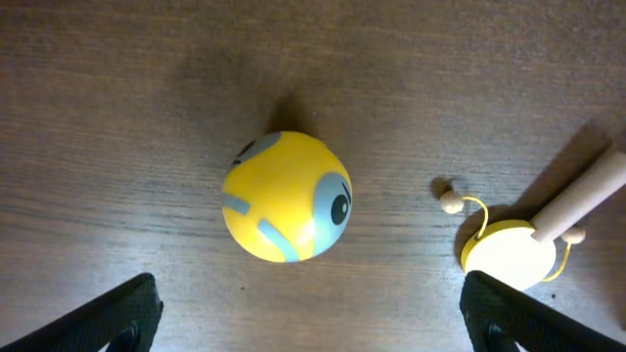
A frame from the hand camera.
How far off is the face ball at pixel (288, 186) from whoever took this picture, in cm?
11.9

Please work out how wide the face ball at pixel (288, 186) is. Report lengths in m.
0.052

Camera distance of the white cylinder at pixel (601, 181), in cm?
15.8

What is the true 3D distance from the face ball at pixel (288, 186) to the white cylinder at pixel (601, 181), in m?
0.159

